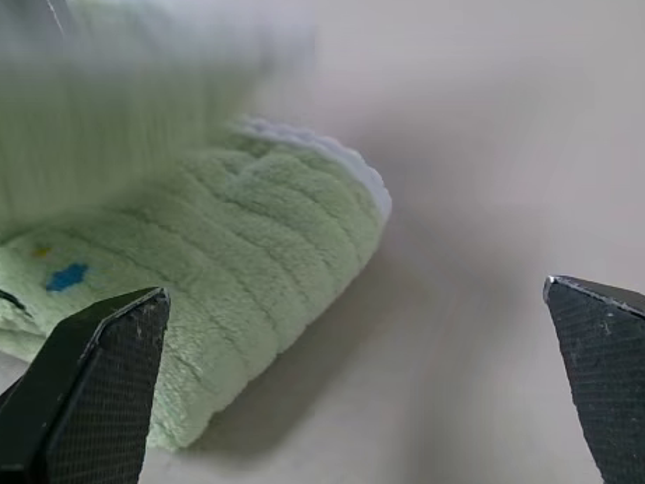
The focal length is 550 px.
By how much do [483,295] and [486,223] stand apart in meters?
0.030

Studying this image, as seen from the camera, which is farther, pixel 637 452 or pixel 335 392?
pixel 335 392

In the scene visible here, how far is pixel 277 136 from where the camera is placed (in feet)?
0.608

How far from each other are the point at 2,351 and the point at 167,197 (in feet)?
0.228

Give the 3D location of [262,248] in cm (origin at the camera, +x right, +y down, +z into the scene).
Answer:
(-1.7, 0.2, 15.8)

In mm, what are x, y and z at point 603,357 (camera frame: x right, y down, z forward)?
(43, 17, 83)

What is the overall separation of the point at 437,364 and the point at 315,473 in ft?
0.144

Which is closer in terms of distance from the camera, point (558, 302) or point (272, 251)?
point (558, 302)

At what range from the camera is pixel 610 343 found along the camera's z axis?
8.1cm

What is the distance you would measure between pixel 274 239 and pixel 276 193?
1.6 centimetres

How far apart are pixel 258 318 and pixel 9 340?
7.1 cm

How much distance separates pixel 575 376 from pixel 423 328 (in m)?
0.066

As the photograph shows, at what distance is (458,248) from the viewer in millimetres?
176

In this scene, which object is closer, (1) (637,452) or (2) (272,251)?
(1) (637,452)

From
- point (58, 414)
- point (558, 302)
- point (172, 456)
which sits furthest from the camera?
point (172, 456)

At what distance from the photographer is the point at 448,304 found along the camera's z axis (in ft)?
0.531

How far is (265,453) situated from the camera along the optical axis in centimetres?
13.7

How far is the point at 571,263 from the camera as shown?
0.170 m

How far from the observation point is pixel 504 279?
16.7 cm

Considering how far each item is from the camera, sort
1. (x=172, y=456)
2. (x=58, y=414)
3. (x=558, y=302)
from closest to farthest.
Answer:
(x=58, y=414) < (x=558, y=302) < (x=172, y=456)

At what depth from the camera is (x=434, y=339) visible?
0.155 m

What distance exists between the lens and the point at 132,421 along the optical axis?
0.258 ft

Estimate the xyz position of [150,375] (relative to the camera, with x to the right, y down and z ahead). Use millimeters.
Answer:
(-28, 22, 89)
